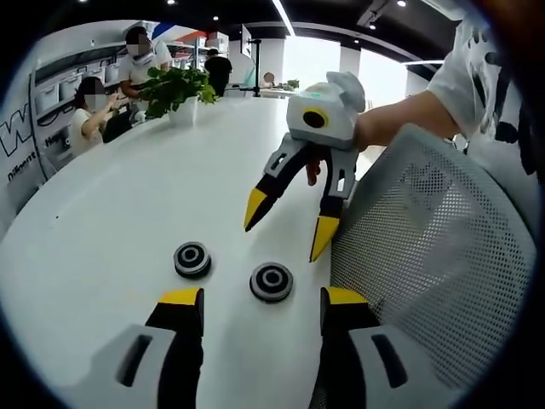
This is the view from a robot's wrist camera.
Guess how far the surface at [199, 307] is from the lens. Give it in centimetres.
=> It's roughly 8.4 cm from the lens.
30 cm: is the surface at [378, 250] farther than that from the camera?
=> no
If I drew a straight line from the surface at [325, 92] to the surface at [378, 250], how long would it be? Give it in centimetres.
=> About 18.2 cm.
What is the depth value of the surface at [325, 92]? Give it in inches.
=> Roughly 5.6 in from the viewpoint.
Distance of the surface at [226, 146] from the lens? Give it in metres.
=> 0.462 m, roughly.
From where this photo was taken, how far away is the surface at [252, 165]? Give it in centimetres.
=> Approximately 38.1 cm.
